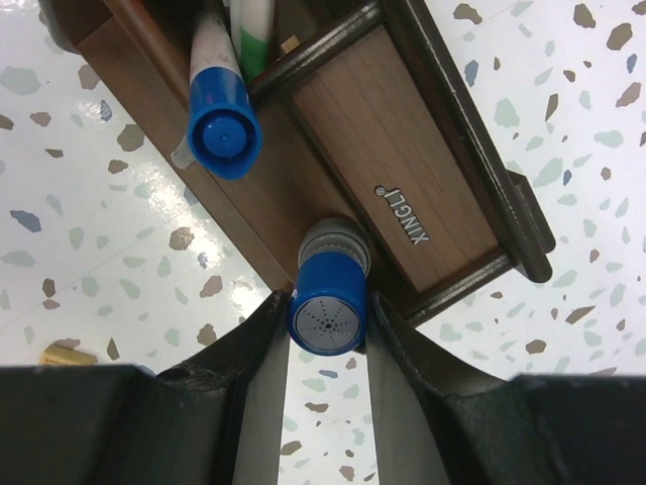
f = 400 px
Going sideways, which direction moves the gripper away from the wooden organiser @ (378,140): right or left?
left

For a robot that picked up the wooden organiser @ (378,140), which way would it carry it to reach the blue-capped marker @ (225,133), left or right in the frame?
left

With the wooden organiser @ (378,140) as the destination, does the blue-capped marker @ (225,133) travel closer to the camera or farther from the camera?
farther

